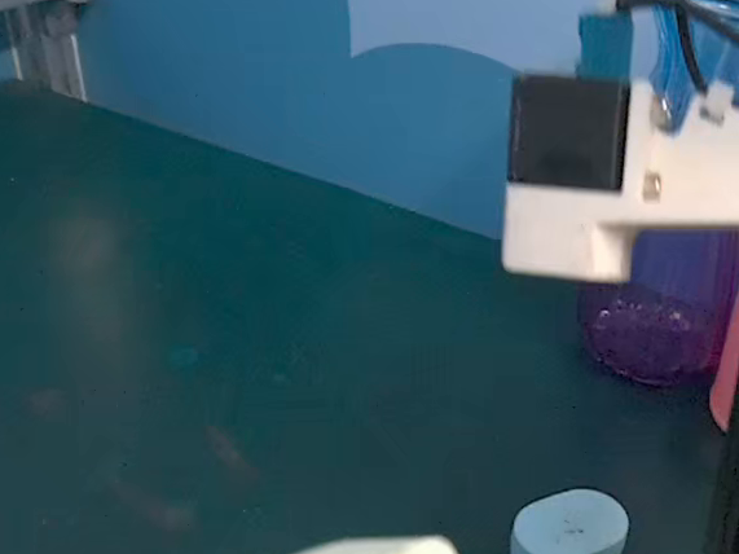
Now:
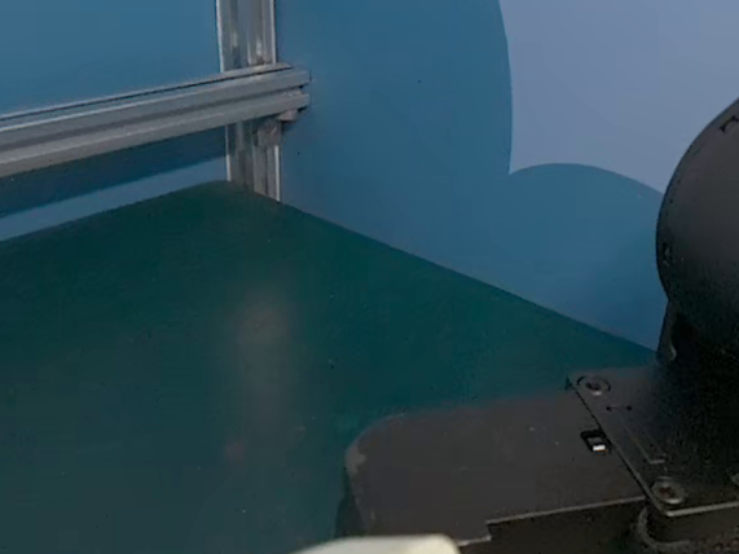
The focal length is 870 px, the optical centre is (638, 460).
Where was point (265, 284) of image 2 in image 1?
[77, 200]
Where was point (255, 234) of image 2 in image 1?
[60, 142]
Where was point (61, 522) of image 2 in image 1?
out of view
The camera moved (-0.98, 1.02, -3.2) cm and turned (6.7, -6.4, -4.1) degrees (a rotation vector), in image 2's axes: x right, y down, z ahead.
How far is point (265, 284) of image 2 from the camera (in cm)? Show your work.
Match in image 1: (77, 200)
Lens distortion: small, but non-square pixels can throw off triangulation
Depth: about 66.4 cm
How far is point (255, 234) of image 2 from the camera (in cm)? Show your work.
Match in image 1: (60, 142)
Lens distortion: small, but non-square pixels can throw off triangulation
Depth: about 72.7 cm
